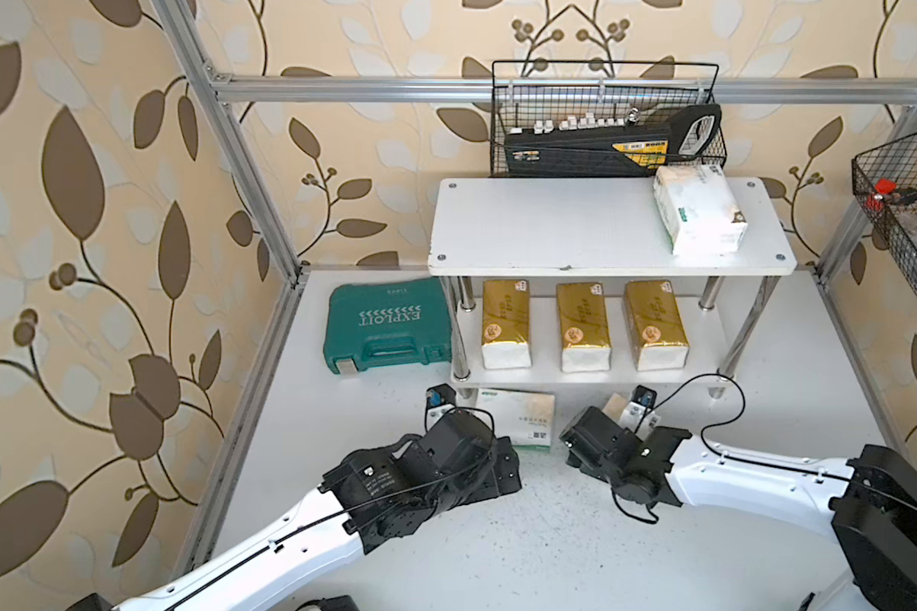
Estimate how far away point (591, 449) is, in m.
0.695
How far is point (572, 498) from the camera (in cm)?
91.0
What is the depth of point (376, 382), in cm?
105.1
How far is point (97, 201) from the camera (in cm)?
72.8
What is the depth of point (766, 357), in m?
1.074
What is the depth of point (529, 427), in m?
0.931
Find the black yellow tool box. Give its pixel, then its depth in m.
(629, 142), 0.826 m
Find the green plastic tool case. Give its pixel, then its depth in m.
(391, 322), 1.070 m
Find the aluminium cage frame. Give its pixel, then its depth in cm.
(236, 100), 96.6 cm
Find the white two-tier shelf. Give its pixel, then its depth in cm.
(549, 233), 79.6 cm
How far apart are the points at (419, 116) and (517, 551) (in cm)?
74.5
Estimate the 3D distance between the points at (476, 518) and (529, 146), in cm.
58.2
